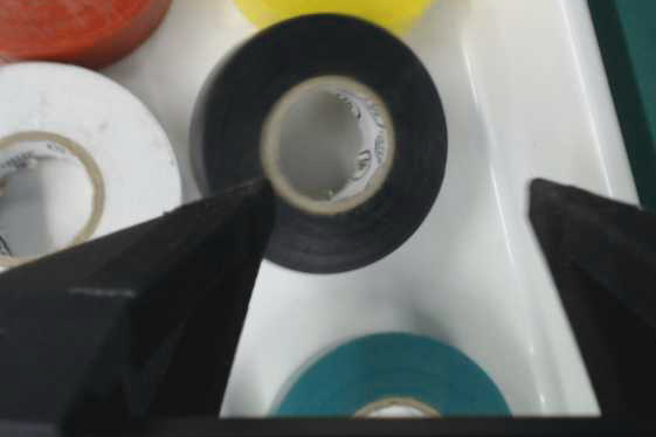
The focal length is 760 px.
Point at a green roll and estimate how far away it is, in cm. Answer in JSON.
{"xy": [392, 381], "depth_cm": 20.8}
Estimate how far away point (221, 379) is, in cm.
12.4
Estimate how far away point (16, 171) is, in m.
0.211
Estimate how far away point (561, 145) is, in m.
0.228
